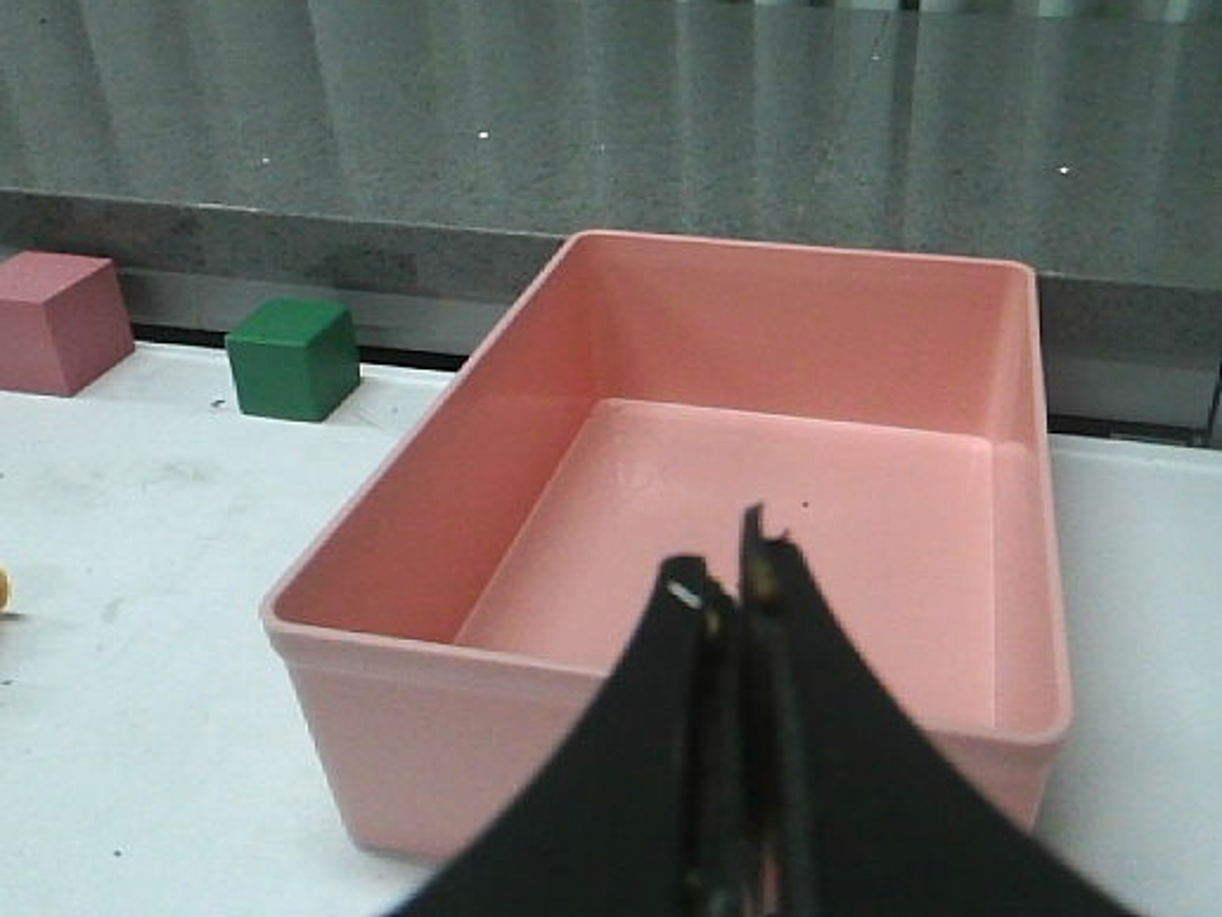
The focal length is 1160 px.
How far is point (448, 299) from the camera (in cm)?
67.1
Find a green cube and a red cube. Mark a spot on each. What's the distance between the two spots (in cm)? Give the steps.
Green cube: at (290, 349), depth ≈ 62.2 cm
Red cube: at (43, 318), depth ≈ 64.4 cm
Gap in the image plane ≈ 14.2 cm
Depth gap = 64.4 - 62.2 = 2.2 cm
Total distance = √(gap in the image plane² + depth gap²) = √(14.2² + 2.2²) = 14.4 cm
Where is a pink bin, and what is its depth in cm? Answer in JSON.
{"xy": [676, 382], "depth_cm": 63.8}
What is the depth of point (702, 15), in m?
1.127
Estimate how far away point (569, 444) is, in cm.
60.7
